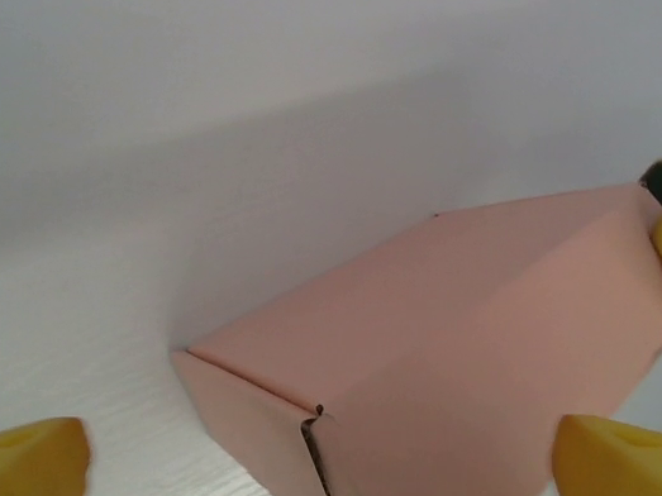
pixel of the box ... (443,361)
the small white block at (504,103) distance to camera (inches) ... Small white block not found.
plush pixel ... Not in the image.
